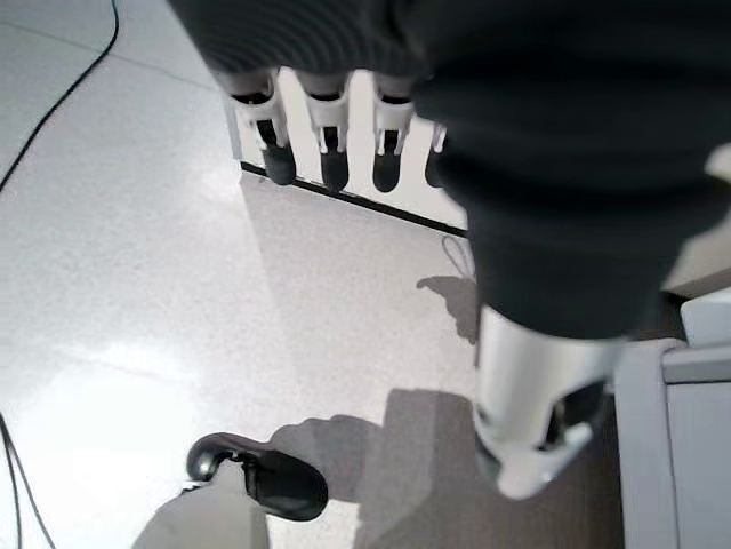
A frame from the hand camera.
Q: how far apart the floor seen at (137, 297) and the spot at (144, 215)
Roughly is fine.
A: roughly 14 cm
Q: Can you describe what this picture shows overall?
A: The view looks down past black and pale robotic hand parts toward a light, speckled floor. Dark shadows fall across the floor, and thin dark cables run along the left side. Pale grey, box-like furniture or equipment stands at the right edge.
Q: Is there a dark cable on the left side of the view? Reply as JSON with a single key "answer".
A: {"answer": "yes"}
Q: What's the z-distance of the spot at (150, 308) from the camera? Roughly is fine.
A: roughly 52 cm
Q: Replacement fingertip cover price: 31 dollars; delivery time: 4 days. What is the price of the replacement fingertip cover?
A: The replacement fingertip cover costs 31 dollars.
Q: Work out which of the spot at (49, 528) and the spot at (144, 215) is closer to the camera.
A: the spot at (49, 528)
